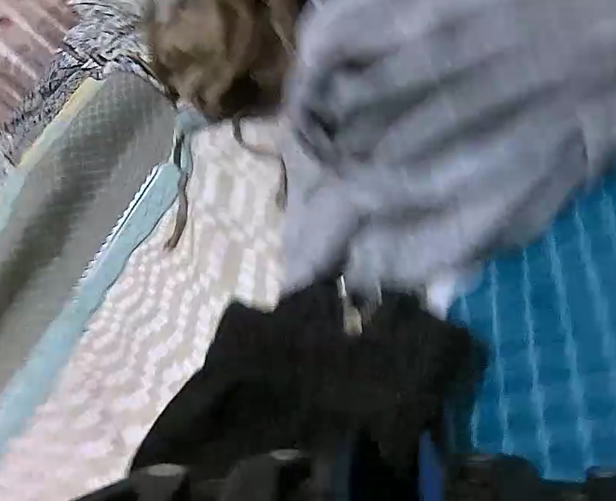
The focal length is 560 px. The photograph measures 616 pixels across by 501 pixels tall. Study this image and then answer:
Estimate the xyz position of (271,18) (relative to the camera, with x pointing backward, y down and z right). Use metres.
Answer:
(-0.337, -0.146, -0.026)

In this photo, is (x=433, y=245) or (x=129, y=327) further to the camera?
(x=129, y=327)

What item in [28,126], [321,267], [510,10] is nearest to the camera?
[510,10]

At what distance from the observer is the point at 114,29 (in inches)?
33.72

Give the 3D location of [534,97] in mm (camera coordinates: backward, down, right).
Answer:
(-171, -51, 73)

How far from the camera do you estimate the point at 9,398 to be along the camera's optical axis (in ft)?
1.513

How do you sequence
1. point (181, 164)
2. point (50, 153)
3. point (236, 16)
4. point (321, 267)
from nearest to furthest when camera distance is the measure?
point (321, 267), point (236, 16), point (181, 164), point (50, 153)

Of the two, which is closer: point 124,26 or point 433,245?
point 433,245

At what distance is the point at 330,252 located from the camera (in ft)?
0.707

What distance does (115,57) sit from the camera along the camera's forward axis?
65.3cm

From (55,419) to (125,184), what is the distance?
25.3 cm

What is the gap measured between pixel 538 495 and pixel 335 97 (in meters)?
0.151

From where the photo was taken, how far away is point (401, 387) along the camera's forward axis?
15.7 cm

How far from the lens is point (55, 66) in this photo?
102.1cm

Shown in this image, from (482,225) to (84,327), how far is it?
1.082 feet

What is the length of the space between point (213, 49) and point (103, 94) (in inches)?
12.77

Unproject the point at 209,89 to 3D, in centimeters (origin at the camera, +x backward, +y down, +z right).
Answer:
(-40.0, -11.8, -7.3)

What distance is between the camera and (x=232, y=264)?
289mm

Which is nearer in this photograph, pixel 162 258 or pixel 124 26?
pixel 162 258

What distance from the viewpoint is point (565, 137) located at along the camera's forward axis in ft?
0.558

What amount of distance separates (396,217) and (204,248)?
15.8cm

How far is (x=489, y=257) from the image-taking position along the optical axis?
185 millimetres
